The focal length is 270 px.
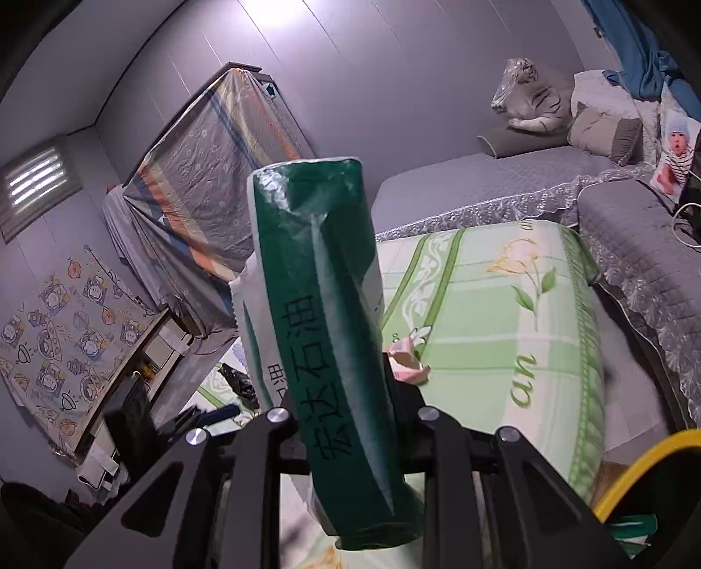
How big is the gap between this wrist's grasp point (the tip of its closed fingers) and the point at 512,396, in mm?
204

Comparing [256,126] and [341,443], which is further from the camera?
[256,126]

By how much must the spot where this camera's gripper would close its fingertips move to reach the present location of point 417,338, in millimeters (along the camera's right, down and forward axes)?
(94, 22, 246)

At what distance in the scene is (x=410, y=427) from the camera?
7.9 centimetres

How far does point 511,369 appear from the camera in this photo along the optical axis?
0.253 m

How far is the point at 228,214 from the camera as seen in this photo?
61.98 inches

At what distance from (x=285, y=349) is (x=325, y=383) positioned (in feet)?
0.048

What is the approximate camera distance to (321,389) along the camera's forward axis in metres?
0.068

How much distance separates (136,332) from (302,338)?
2.837 m

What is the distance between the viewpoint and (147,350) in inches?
78.08

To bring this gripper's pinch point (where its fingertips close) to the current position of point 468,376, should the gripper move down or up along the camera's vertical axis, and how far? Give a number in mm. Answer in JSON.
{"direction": "down", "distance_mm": 54}

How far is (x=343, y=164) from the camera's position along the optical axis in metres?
0.085

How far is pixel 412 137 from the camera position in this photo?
1.581 meters

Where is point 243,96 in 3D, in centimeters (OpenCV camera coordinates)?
(-59.3, -111.5, 109.4)

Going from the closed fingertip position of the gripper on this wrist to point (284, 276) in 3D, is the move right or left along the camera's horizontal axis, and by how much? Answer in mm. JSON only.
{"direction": "left", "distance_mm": 20}

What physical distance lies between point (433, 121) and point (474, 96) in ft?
1.194

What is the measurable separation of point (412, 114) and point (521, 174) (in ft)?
3.019

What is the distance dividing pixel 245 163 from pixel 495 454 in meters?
1.672

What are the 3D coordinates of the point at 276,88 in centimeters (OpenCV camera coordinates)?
(-51.8, -146.3, 140.5)

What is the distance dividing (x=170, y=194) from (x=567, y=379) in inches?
86.37

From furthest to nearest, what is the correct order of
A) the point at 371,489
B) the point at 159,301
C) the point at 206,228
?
the point at 159,301
the point at 206,228
the point at 371,489

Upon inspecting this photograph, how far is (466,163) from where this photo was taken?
137.3 cm

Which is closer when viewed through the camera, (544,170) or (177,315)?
(544,170)

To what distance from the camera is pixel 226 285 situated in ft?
6.369

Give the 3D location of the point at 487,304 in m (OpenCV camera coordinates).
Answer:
(0.193, 0.010, 0.347)

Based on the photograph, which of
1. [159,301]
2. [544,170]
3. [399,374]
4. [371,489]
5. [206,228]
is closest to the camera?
[371,489]

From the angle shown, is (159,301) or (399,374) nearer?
(399,374)
